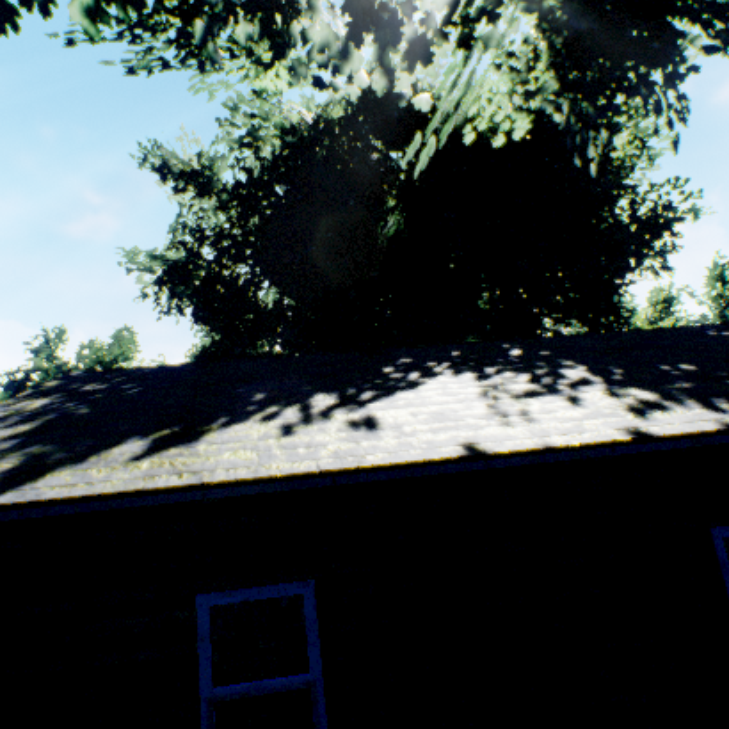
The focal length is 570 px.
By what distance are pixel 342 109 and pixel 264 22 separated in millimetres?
22007

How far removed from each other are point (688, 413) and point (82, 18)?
23.9ft

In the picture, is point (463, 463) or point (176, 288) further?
point (176, 288)

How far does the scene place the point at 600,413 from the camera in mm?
5450

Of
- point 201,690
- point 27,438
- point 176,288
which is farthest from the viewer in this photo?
point 176,288

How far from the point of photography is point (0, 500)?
3724 mm

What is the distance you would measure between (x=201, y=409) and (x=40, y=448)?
176 centimetres

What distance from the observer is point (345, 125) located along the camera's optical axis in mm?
24358

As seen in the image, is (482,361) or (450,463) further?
(482,361)

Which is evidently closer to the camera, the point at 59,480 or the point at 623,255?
the point at 59,480

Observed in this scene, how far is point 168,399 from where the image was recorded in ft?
23.2

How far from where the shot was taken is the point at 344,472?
13.8 ft

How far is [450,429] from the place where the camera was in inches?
201

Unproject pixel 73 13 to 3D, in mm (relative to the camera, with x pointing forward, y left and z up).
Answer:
(5731, 3177, 3833)

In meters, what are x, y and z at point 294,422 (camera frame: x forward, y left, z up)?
(5.58, 0.70, -0.56)

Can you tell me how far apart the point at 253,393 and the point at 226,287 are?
20.9m

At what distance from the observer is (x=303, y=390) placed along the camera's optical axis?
7268 mm

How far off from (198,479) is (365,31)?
3583 mm

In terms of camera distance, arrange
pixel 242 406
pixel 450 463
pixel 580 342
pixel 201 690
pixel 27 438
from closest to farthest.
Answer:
pixel 450 463 → pixel 201 690 → pixel 27 438 → pixel 242 406 → pixel 580 342

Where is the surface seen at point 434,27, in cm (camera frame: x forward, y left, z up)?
(497, -63, 303)

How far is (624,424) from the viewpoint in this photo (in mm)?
5049

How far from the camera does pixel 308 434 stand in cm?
510

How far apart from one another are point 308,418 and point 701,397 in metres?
3.88
